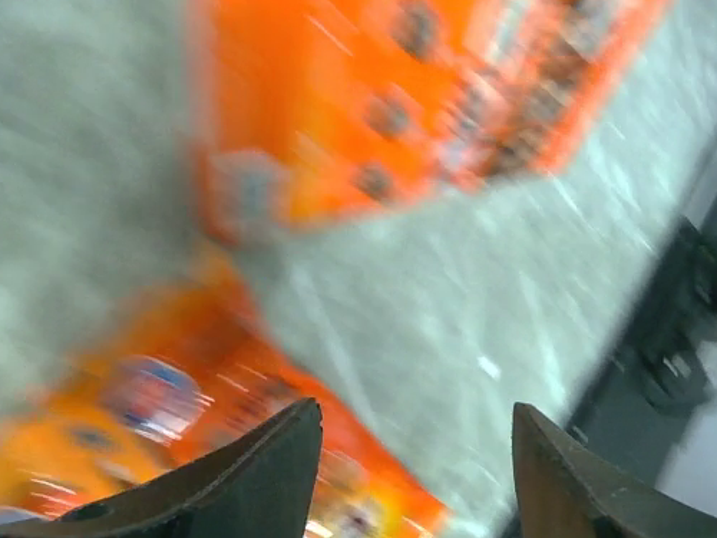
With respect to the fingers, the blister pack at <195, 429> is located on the left.
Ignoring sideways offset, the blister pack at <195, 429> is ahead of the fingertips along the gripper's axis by 2 centimetres.
